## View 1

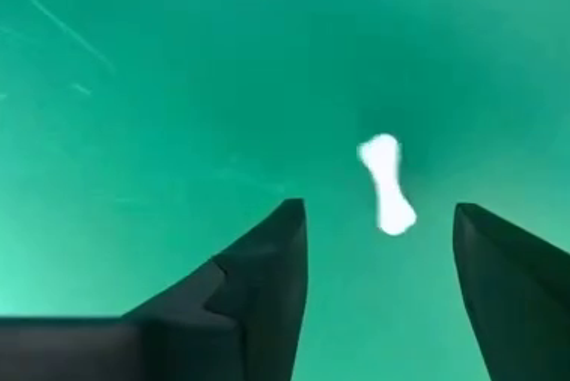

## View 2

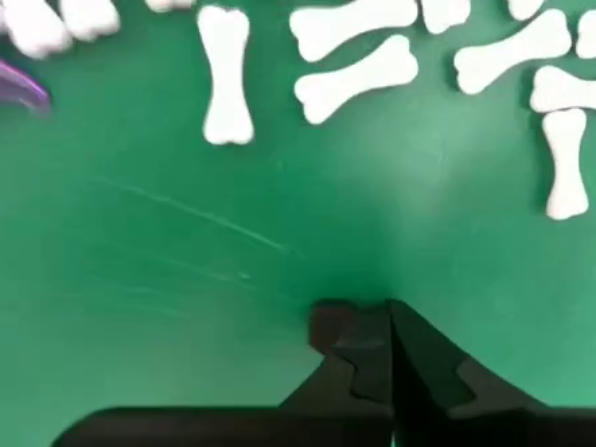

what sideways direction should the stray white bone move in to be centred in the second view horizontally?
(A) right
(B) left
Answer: (B) left
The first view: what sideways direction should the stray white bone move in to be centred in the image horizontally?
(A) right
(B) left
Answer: (B) left
